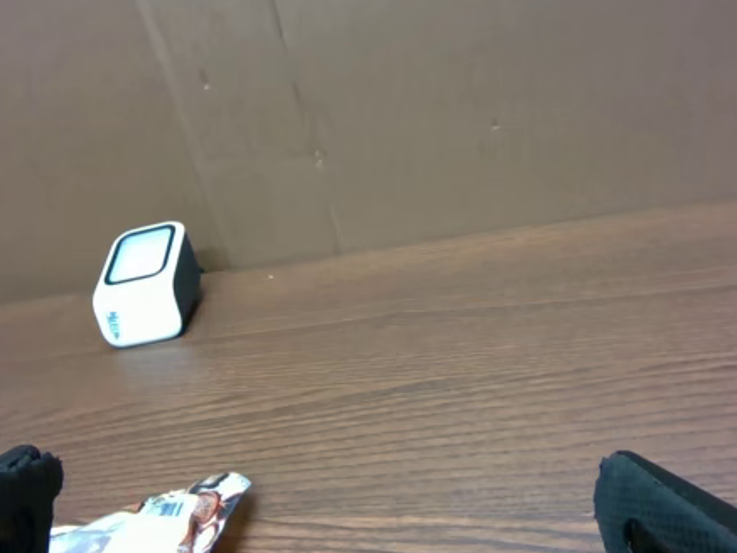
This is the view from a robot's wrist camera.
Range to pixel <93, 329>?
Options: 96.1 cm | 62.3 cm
62.3 cm

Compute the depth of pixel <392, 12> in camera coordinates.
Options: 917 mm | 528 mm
528 mm

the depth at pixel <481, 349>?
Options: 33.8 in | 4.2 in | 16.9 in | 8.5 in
16.9 in

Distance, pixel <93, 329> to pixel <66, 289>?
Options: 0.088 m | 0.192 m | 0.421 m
0.192 m

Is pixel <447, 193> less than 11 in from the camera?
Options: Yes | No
No

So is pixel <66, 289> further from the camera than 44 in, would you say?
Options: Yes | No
No

